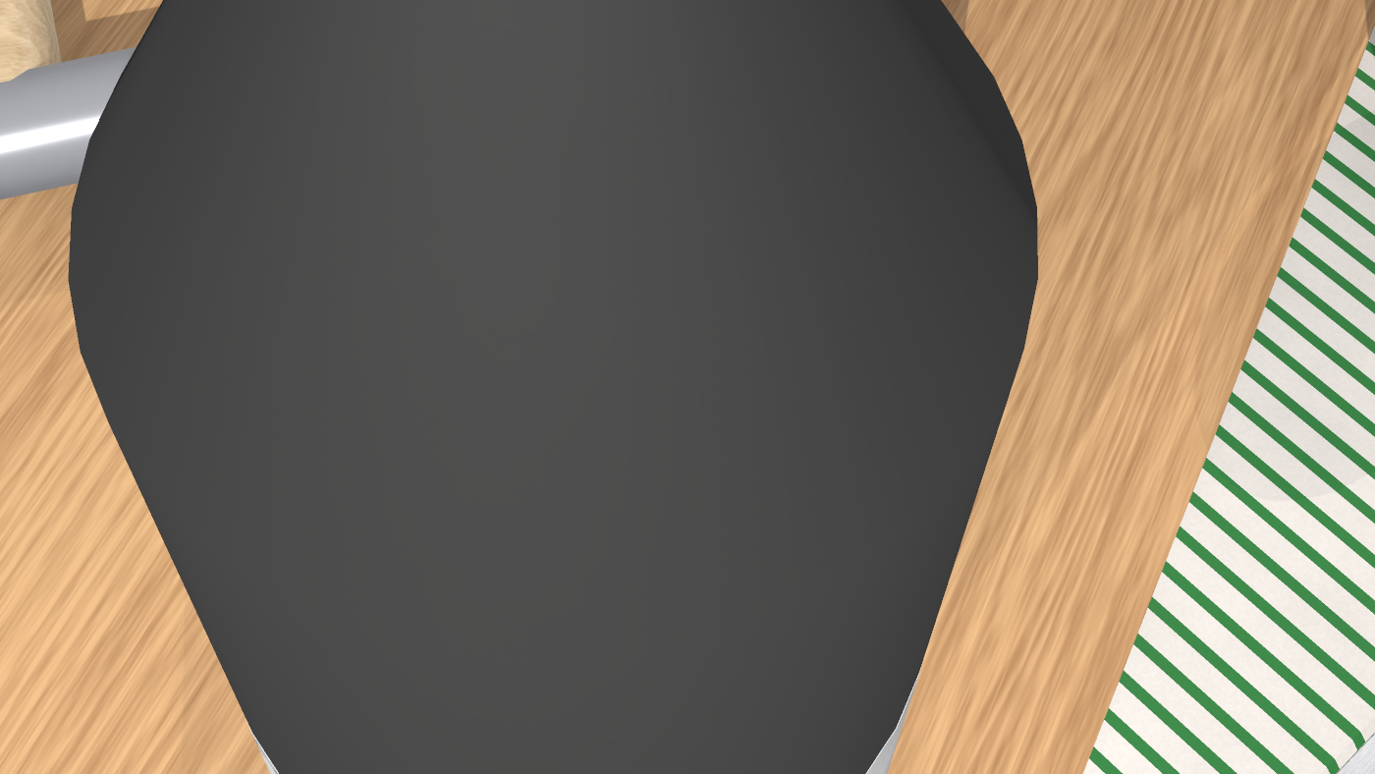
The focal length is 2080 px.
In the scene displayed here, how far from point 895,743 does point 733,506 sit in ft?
0.360

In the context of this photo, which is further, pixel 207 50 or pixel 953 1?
pixel 953 1

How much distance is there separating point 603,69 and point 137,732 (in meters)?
0.298

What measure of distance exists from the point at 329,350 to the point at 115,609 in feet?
0.924

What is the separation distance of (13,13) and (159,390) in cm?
32.2

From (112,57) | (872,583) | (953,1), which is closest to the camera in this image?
(872,583)

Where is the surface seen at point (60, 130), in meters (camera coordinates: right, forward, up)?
(-0.135, 0.449, 0.055)

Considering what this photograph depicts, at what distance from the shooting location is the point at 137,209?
17.0 centimetres

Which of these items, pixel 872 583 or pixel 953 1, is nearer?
pixel 872 583

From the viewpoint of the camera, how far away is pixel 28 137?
448 millimetres

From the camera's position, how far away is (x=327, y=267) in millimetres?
153

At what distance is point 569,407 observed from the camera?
0.156 metres

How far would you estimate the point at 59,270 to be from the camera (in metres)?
0.459

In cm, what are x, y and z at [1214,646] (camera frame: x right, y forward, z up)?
(10.7, 42.2, -5.3)

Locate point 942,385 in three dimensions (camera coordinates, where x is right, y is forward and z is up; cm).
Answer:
(2.1, 17.3, 0.0)

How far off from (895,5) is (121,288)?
0.068 meters

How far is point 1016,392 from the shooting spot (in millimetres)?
449

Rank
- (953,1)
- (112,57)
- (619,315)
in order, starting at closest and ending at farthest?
1. (619,315)
2. (112,57)
3. (953,1)

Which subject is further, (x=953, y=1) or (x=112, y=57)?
(x=953, y=1)

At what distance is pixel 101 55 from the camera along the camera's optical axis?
0.458m

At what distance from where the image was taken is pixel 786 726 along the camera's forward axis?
0.655 ft

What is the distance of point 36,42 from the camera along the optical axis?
1.516ft

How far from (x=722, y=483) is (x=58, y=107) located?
1.066 feet
